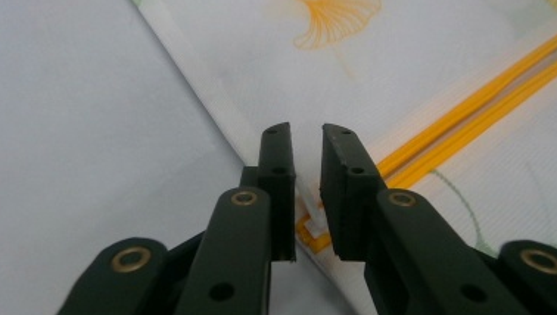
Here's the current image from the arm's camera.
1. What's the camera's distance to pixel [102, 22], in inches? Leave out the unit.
5.9
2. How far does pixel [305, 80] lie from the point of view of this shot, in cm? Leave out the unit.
14.3
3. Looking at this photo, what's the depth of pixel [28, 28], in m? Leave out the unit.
0.146
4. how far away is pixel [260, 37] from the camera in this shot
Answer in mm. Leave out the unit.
149
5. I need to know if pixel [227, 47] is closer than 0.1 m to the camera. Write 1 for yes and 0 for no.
0
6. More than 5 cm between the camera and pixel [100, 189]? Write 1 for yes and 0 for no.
1
